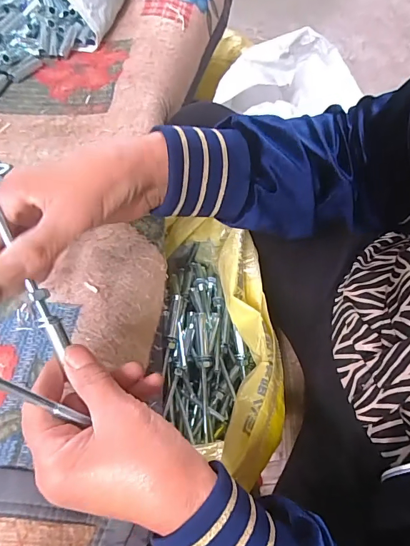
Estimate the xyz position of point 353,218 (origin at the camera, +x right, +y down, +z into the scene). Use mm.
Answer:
(133, -48, 344)

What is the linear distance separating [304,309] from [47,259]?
0.317m

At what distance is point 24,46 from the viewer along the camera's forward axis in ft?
1.869

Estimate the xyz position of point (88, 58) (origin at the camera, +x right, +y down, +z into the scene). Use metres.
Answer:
(-0.151, -0.283, 0.570)

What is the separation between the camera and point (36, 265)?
238 mm

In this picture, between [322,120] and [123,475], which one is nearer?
[123,475]

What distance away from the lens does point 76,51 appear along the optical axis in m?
0.578

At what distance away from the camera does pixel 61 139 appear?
1.561ft

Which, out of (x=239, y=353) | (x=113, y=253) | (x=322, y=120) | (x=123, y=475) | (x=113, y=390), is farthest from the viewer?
(x=239, y=353)

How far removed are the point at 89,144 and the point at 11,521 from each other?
36.3 centimetres

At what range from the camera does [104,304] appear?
351 millimetres

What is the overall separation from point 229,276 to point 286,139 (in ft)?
0.511

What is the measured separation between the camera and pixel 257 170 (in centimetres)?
29.9

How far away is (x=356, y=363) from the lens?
33.1 cm

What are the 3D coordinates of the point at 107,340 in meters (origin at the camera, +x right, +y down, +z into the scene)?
(-0.079, 0.057, 0.339)

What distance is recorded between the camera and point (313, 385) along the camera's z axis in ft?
1.319

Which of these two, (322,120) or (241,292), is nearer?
(322,120)

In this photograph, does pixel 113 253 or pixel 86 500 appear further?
pixel 113 253

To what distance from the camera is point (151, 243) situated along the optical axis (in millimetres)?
414

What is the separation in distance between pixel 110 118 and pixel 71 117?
48mm

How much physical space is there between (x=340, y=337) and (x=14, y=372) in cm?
27.3

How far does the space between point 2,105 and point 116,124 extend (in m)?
0.152

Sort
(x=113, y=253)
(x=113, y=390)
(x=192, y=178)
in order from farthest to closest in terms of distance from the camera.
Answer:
1. (x=113, y=253)
2. (x=192, y=178)
3. (x=113, y=390)
